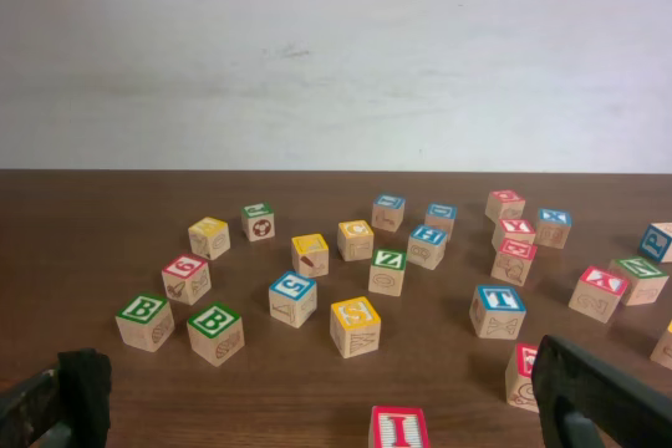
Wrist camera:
Looking at the picture, what's the actual width of the cube at 143,319? Don't use digits.
Five centimetres
